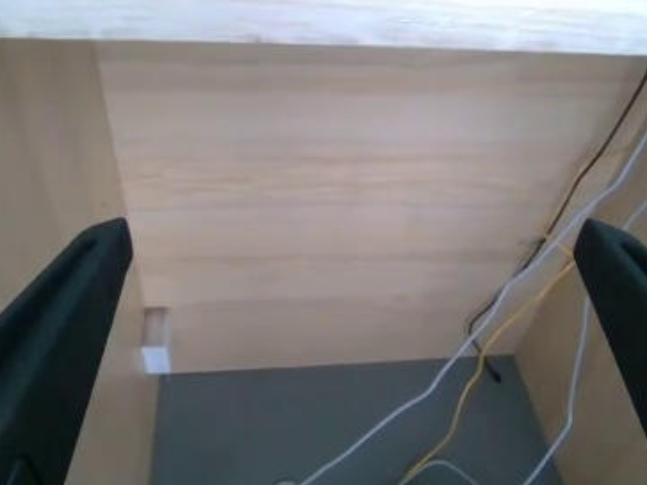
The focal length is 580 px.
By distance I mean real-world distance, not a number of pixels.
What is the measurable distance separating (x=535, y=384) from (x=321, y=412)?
0.423 metres

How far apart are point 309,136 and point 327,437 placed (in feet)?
1.880

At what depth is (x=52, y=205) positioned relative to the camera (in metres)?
0.510

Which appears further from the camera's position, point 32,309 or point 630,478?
point 630,478

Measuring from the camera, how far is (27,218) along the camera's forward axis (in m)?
0.453

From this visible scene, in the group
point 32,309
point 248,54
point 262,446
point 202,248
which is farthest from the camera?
point 262,446

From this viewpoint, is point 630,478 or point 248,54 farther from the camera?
point 630,478

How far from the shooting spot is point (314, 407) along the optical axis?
1.099 m

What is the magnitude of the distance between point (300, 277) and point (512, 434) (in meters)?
0.524

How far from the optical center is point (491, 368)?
1201 mm

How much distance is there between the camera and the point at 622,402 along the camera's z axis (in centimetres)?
92.4

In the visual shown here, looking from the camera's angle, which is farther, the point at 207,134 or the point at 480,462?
the point at 480,462

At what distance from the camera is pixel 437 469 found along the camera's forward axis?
3.467 ft

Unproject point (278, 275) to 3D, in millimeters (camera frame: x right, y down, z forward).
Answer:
(-76, 58, 963)

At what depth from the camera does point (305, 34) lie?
0.611 ft

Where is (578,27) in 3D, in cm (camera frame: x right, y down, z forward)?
(8.1, -6.9, 19.3)

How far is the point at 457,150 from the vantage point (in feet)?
2.764

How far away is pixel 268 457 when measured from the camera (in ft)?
3.381

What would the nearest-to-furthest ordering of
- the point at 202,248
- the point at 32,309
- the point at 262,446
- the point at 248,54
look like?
the point at 32,309 < the point at 248,54 < the point at 202,248 < the point at 262,446

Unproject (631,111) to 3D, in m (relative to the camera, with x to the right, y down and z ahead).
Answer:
(0.419, -0.177, 0.820)

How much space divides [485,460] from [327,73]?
0.763m

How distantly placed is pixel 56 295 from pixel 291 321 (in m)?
0.960

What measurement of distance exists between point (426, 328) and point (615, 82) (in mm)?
540
